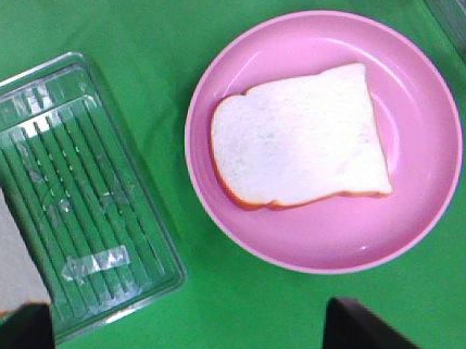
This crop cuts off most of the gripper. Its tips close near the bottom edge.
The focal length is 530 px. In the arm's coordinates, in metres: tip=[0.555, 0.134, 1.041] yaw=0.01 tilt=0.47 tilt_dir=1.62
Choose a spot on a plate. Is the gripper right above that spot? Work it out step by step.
Plate: pixel (336, 235)
Going straight down, the gripper lands at: (183, 276)
Error right in the image ~ 0.121 m
Error up in the image ~ 0.035 m
Image right, in the arm's axes = (cos(yaw), sin(yaw)) = (cos(0.01), sin(0.01)) = (1.000, 0.010)
Image up, in the arm's axes = (-sin(yaw), cos(yaw)) = (-0.010, 1.000)
Move = error right * image right + error up * image up = 0.121 * (1.000, 0.010) + 0.035 * (-0.010, 1.000) = (0.121, 0.036) m
New position = tip + move = (0.555, 0.134) + (0.121, 0.036) = (0.676, 0.170) m
Distance to move = sqrt(0.121**2 + 0.036**2) = 0.126 m
Lined up (within 0.02 m)? 0.126 >= 0.02, so no
